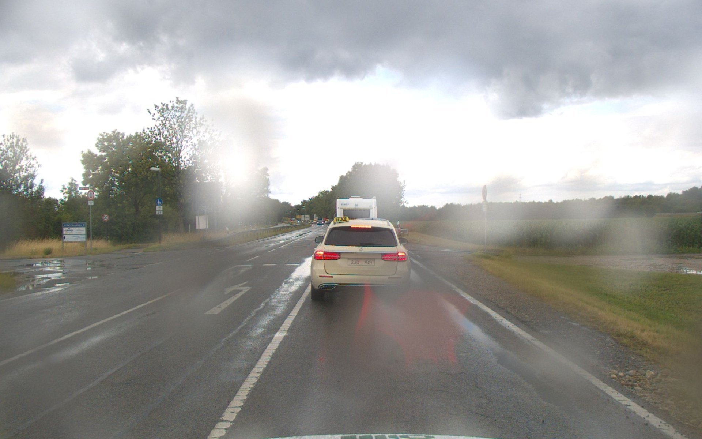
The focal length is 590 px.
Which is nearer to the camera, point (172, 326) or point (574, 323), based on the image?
point (172, 326)

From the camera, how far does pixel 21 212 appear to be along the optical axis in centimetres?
5474

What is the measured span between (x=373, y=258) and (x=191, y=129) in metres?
45.7

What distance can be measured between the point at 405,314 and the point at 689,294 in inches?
379

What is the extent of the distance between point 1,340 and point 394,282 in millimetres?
5733

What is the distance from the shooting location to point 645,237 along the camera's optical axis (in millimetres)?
34399

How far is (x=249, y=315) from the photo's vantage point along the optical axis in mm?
9267

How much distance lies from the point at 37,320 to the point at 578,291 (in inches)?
460

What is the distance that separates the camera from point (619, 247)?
3362cm

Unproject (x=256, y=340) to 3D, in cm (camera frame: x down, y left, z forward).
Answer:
(149, 127, 742)

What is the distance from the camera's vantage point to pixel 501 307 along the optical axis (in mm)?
10530

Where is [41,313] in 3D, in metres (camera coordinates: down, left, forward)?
(1.59, 5.40, 10.11)

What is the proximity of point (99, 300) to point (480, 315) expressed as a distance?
7432mm

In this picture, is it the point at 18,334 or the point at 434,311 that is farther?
the point at 434,311

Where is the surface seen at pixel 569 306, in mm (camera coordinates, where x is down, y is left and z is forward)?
(1601, -3949, 10948)

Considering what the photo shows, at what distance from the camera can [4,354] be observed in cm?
688

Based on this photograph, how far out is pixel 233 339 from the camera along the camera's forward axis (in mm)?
7379

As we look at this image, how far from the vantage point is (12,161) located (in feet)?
180

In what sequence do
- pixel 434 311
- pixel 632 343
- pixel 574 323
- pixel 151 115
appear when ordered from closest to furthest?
1. pixel 632 343
2. pixel 574 323
3. pixel 434 311
4. pixel 151 115

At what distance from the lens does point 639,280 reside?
18345 millimetres

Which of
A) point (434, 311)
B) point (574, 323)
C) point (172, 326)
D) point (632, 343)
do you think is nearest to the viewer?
point (632, 343)

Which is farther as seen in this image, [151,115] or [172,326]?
[151,115]

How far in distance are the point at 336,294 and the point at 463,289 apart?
3945 millimetres
